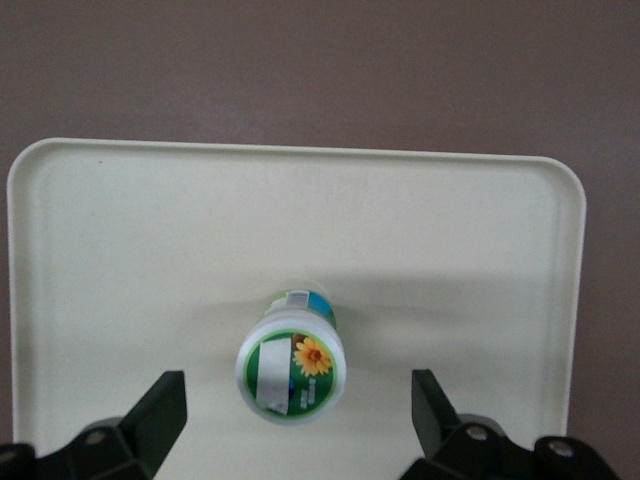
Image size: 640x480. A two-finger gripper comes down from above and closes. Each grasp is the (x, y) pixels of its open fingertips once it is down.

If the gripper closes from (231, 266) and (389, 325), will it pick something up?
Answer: No

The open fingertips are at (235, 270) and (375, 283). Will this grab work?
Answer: No

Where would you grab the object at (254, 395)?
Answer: [[226, 339], [363, 358]]

